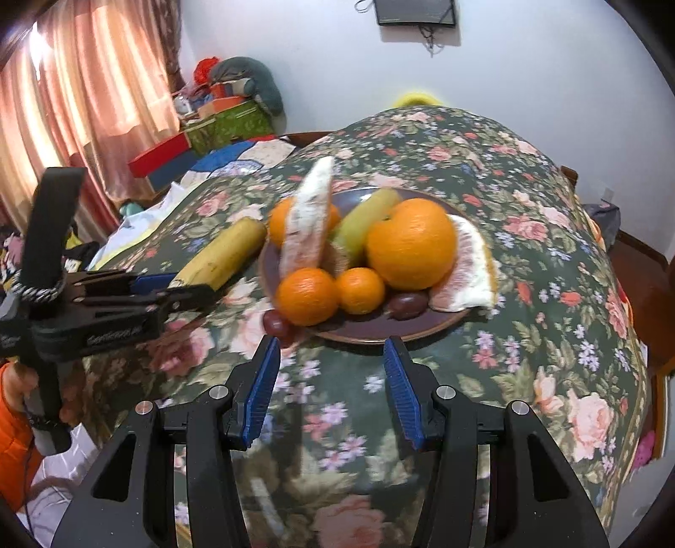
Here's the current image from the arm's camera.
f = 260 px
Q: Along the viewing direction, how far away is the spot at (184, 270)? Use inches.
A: Close to 7.6 in.
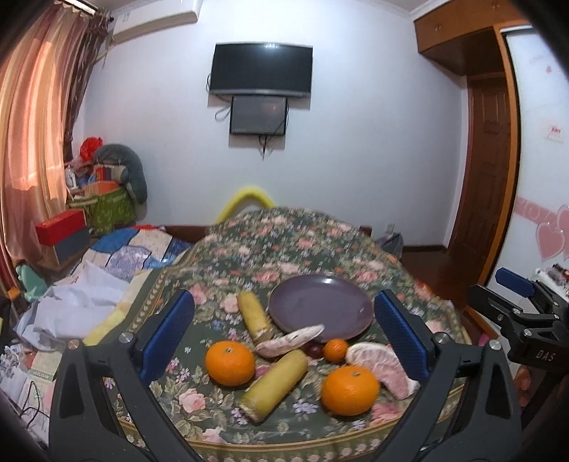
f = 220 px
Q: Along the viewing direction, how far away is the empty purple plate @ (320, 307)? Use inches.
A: Close to 15.4 in.
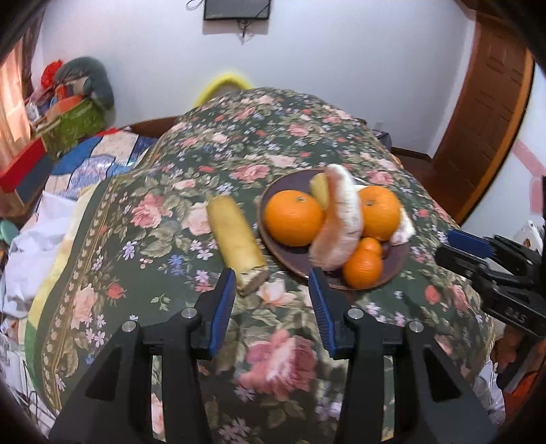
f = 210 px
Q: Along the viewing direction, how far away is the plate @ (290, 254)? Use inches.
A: Close to 8.4 in.
